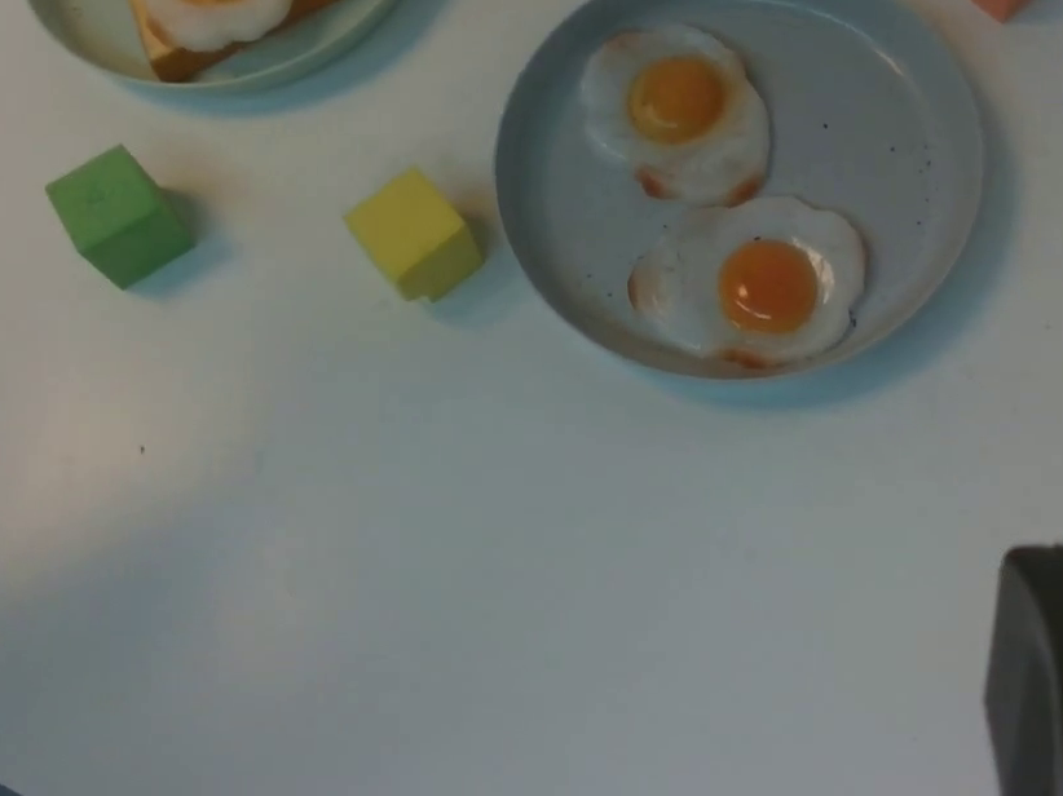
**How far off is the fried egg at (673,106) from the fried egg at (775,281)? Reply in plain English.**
Around 3.4 in, point to point.

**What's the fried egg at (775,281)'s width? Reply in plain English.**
3.2 in

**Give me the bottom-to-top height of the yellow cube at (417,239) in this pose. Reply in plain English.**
It stands 1.4 in high.

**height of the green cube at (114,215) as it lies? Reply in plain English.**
Its top is 1.4 in up.

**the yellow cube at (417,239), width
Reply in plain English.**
1.4 in or so.

